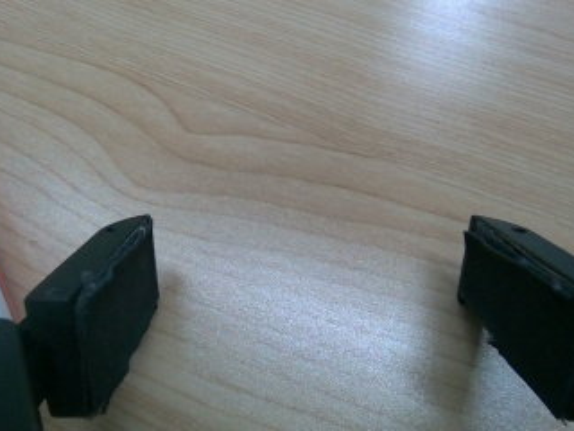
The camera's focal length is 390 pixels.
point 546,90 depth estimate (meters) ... 0.142
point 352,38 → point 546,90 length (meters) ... 0.073
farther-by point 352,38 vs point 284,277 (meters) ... 0.046
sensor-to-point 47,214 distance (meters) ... 0.114
